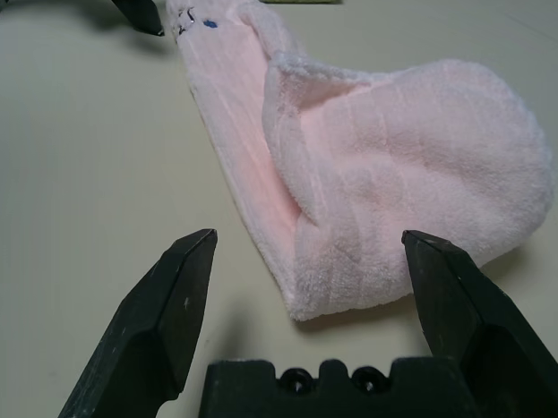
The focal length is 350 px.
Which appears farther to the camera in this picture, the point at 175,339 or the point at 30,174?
the point at 30,174

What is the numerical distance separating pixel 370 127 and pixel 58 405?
0.540 feet

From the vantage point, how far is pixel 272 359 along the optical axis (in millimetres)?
133

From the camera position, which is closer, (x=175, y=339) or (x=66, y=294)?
(x=175, y=339)

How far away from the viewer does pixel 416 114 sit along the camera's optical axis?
16.3cm

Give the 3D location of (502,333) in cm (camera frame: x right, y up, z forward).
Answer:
(4.7, -2.6, 7.4)

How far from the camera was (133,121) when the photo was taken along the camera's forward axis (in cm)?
23.1

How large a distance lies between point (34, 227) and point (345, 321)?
0.490 feet

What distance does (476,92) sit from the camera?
0.16 m

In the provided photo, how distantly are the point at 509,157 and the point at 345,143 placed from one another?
0.223ft

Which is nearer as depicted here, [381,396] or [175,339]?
[381,396]

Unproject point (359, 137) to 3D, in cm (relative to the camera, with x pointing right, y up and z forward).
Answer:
(3.8, 3.3, 16.6)

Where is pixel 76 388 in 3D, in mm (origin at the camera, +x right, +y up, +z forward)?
(-37, -33, 63)

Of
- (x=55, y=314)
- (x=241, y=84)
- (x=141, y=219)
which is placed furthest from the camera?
(x=241, y=84)

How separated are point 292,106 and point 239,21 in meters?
0.18

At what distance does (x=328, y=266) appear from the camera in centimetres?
13.8

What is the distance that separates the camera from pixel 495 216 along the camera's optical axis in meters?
0.15

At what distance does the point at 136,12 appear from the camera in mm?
301

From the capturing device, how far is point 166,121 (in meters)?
0.23

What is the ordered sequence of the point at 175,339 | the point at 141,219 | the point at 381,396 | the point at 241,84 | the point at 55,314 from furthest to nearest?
the point at 241,84
the point at 141,219
the point at 55,314
the point at 175,339
the point at 381,396

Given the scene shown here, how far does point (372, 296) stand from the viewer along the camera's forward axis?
0.14 metres

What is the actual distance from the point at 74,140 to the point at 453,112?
0.685 feet

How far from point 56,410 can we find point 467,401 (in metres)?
0.12
